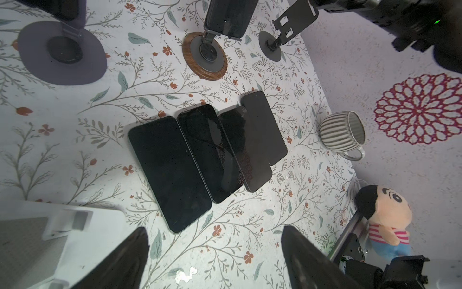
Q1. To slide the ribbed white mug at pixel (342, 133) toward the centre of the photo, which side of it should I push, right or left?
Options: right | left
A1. right

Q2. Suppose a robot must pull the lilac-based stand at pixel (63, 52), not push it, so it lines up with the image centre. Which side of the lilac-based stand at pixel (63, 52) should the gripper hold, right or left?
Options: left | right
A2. right

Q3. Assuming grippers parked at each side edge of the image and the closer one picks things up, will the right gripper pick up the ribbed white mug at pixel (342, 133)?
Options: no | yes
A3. yes

